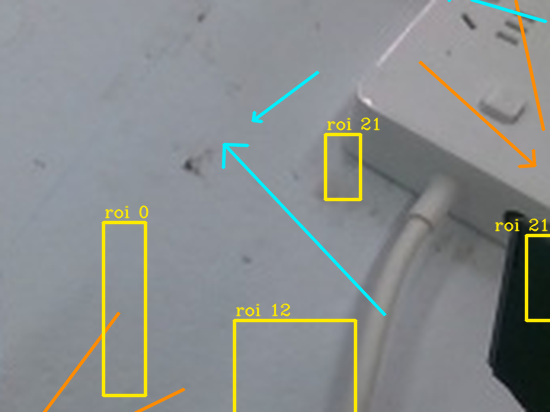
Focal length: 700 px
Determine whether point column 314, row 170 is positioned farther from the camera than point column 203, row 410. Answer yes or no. Yes
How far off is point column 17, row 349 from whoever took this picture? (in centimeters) 21.9 centimetres
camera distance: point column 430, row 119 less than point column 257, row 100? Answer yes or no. Yes
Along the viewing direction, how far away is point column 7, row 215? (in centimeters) 24.5 centimetres
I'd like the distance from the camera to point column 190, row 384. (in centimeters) 21.6 centimetres
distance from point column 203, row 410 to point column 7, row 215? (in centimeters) 10.2 centimetres
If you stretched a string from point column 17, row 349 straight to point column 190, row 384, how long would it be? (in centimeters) 5.9 centimetres
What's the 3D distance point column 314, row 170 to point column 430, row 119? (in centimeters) 4.5 centimetres
